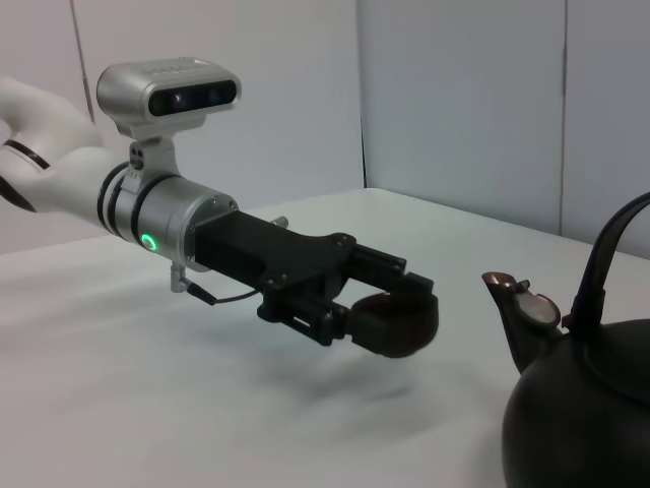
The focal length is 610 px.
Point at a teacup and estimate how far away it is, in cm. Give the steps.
Pixel: (396, 320)
Endpoints: (346, 325), (438, 325)
Apparent size = 438 - 346 = 92 px
Real size ≈ 5.4 cm
Distance from the camera = focal length · real size / apparent size = 610 · 5.4 / 92 = 35.8 cm
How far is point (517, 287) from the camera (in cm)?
30.4
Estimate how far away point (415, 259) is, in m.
0.65
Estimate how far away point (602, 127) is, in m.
0.63
